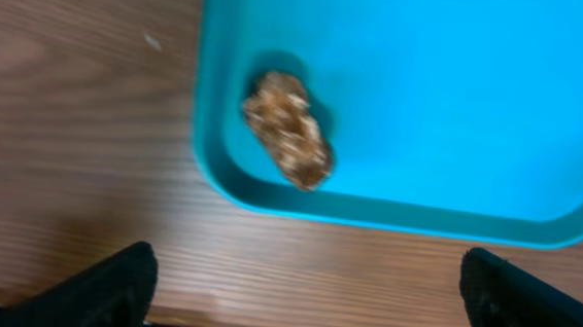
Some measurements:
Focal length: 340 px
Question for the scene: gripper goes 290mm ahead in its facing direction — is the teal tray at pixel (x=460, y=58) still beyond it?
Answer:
nope
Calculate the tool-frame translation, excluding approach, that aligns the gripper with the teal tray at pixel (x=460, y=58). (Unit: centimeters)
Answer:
8.7 right; 3.2 up
